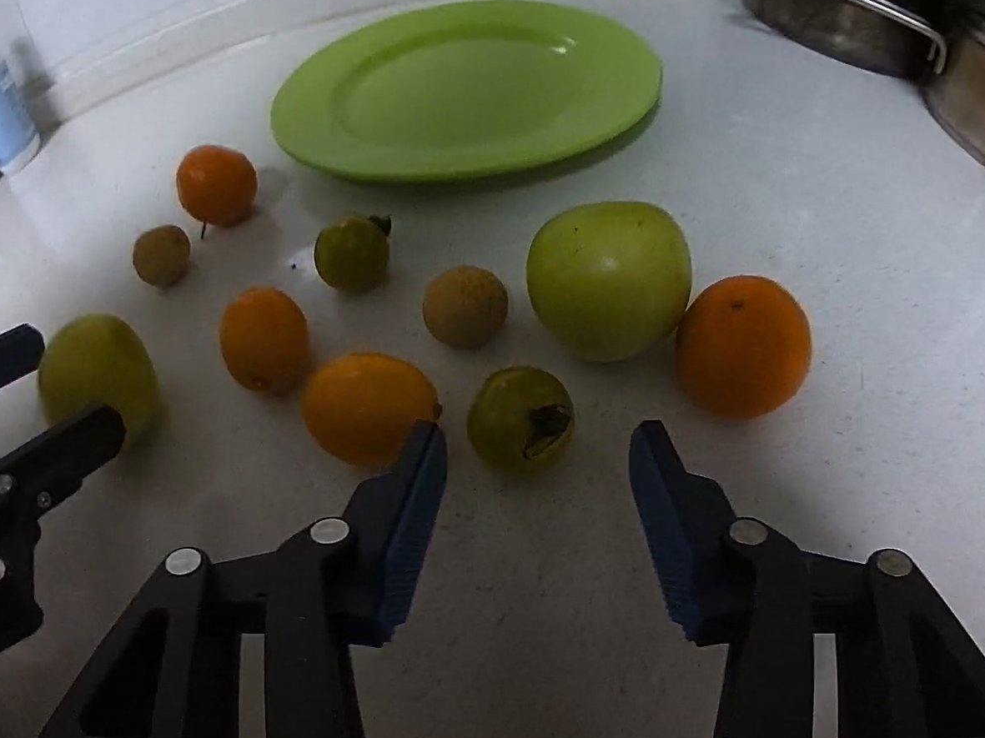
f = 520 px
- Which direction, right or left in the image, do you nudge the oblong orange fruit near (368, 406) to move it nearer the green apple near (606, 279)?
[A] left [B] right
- [B]
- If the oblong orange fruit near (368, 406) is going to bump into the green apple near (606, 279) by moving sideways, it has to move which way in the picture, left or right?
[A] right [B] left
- [A]
